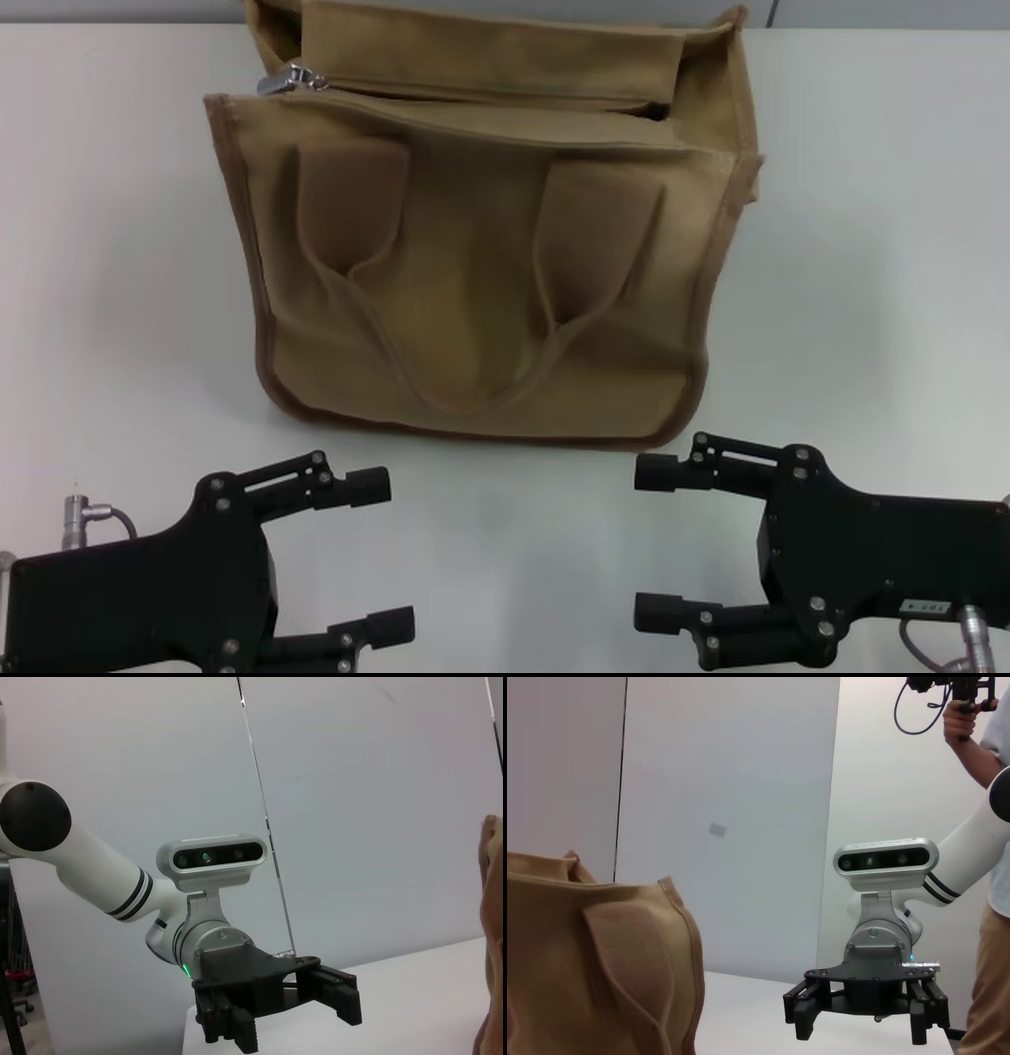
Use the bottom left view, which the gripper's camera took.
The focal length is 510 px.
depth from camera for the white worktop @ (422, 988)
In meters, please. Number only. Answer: 0.731
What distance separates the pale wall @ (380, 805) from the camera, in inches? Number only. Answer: 34.1
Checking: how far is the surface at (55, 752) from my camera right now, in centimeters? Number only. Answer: 82.9
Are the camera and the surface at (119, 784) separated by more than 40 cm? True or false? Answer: True
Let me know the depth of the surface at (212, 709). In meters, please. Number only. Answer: 0.836
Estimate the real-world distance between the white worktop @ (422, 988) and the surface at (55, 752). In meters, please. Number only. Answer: 0.664
